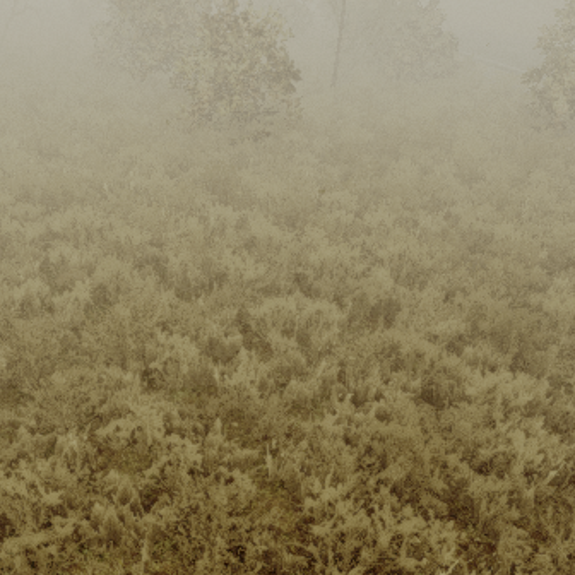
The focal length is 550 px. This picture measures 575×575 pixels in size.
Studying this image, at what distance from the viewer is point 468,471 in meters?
4.40

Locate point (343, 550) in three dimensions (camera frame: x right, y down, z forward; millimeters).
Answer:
(353, 1737, 3555)

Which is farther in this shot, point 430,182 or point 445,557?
point 430,182

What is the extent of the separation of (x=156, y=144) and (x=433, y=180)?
5183mm

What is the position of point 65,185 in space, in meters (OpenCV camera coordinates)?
(-3.49, -1.59, 8.33)

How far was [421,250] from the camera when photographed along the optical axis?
7284 millimetres

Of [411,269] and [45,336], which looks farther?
[411,269]

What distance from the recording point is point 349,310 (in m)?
6.98

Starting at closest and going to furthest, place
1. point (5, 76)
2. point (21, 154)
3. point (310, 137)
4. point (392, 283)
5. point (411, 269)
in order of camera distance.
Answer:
point (392, 283)
point (411, 269)
point (21, 154)
point (310, 137)
point (5, 76)

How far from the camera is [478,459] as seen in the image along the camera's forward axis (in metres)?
4.61

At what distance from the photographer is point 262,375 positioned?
528cm

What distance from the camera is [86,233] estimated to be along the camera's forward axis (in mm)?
7217

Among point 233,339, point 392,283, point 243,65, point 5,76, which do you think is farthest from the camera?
point 5,76

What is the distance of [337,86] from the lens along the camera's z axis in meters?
17.0

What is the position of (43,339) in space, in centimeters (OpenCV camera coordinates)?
(-263, 56, 553)

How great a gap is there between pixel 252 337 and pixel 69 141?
24.9 ft

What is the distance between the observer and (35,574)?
3.39m

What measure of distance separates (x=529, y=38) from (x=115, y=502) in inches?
1370

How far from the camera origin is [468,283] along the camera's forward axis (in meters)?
6.88

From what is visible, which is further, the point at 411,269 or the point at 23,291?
the point at 411,269

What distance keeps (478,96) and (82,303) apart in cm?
1432

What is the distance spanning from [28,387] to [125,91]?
11.8m

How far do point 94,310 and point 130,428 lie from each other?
2.21 meters
